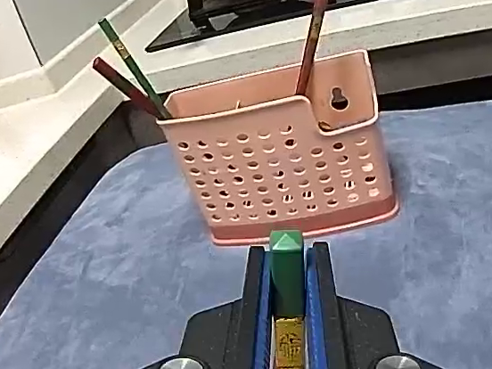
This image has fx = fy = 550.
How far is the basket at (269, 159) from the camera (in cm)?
49.2
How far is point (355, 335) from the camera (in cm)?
8.7
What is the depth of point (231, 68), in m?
0.856
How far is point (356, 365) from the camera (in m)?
0.078
